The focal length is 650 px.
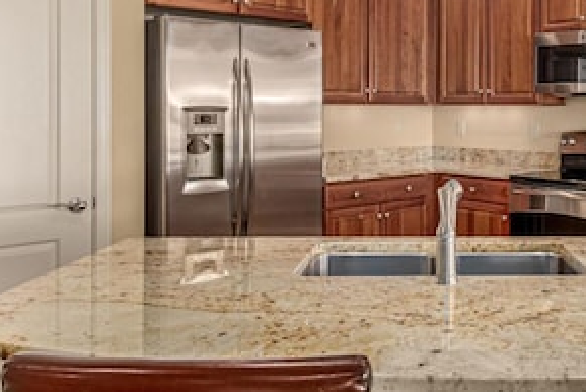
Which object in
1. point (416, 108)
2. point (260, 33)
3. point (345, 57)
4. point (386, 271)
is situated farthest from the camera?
point (416, 108)

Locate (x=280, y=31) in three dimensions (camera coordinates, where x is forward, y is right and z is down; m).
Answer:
(3.46, -0.06, -0.88)

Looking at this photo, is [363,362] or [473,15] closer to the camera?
[363,362]

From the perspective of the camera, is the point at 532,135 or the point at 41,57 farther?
the point at 532,135

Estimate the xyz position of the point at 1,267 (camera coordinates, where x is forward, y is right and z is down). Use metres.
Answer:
(2.94, -1.11, 0.26)

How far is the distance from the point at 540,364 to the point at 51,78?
2453 mm

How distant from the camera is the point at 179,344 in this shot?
48.6 inches

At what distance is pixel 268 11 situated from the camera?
3.68m

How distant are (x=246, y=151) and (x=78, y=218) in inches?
31.9

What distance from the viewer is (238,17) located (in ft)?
12.1

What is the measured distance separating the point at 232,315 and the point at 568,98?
3.51 m

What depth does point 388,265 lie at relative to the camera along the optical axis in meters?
1.85

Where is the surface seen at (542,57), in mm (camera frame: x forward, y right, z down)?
(3982, 1639, -902)

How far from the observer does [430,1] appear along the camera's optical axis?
469 cm

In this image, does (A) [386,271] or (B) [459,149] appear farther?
(B) [459,149]

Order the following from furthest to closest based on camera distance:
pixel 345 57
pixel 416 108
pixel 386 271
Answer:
1. pixel 416 108
2. pixel 345 57
3. pixel 386 271

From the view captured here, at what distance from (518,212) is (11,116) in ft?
9.11

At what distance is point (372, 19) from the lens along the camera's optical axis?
14.5 ft

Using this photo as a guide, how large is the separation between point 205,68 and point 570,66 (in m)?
2.24

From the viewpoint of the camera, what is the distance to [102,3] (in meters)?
2.97

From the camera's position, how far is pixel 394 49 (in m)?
4.55

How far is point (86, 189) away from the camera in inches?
120

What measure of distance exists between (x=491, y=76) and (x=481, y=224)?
105 cm
